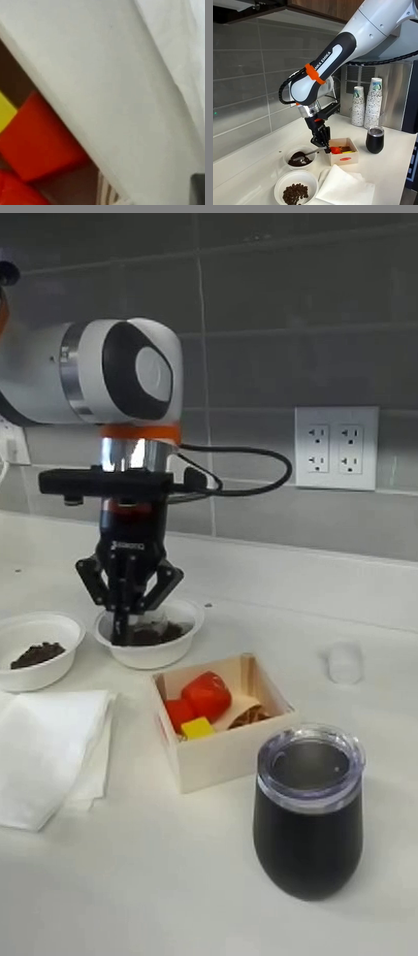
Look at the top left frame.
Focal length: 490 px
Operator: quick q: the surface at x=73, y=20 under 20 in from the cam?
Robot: Yes
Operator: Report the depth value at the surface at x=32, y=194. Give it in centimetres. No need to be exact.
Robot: 22
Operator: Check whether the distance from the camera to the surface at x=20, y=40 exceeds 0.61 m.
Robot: No
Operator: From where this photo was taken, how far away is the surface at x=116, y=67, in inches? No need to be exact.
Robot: 11
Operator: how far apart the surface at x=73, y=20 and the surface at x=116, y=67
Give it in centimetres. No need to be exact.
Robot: 4
